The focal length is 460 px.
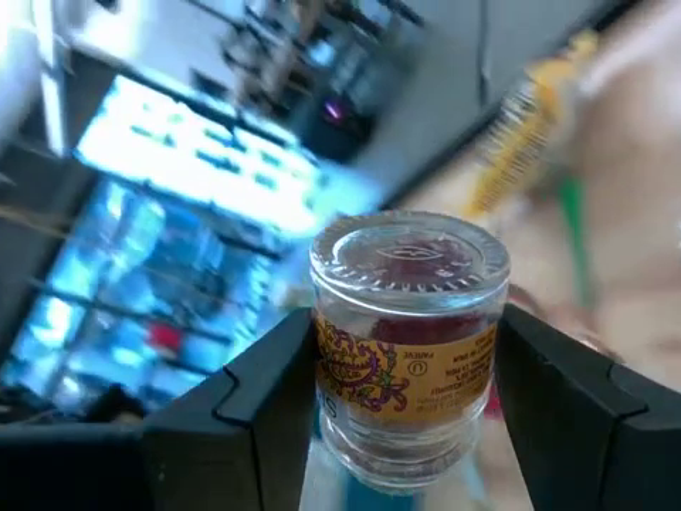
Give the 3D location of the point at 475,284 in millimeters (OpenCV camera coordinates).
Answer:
(25, 5, 84)

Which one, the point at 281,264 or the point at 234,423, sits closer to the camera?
the point at 234,423

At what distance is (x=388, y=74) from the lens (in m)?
3.54

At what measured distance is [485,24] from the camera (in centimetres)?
250.2

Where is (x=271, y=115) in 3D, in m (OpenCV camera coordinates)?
(-0.576, -1.189, 3.959)

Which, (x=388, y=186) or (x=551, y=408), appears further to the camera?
(x=388, y=186)

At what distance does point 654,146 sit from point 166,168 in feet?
13.69

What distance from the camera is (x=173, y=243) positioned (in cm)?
393.7

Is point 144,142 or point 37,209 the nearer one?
point 37,209

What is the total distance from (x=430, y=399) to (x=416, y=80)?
335.7 cm

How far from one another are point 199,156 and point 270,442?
4.35 meters

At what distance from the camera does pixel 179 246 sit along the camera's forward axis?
3944mm

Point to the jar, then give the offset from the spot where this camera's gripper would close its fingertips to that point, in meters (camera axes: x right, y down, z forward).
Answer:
(406,348), offset (-0.005, -0.001, -0.026)

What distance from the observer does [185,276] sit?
12.803 ft

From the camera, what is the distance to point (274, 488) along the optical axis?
0.215ft

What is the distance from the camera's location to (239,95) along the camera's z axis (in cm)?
394.9

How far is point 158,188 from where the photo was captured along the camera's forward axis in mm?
3995

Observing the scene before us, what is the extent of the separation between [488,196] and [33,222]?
4.04m
